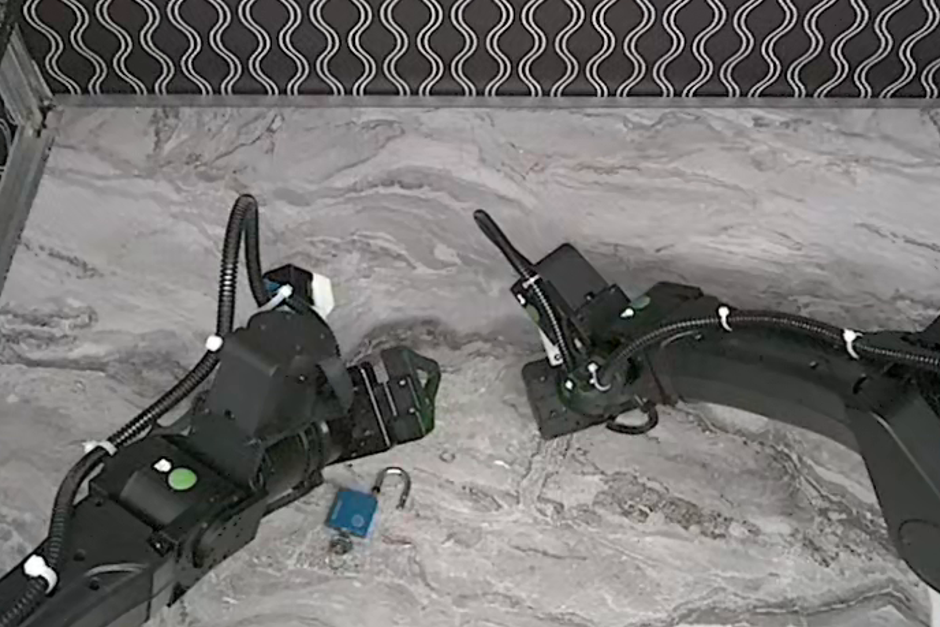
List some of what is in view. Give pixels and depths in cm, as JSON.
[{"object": "blue padlock", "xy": [353, 512], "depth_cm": 90.2}]
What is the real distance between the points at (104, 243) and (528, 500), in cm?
53.8
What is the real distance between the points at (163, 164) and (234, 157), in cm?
8.0
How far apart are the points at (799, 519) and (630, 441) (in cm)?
16.2
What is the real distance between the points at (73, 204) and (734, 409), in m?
0.791
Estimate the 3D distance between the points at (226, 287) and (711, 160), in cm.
71.7
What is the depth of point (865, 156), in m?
1.175
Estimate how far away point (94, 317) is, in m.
1.040
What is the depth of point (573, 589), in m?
0.870
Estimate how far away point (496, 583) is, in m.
0.873
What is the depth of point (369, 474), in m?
0.931
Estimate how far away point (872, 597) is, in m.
0.865
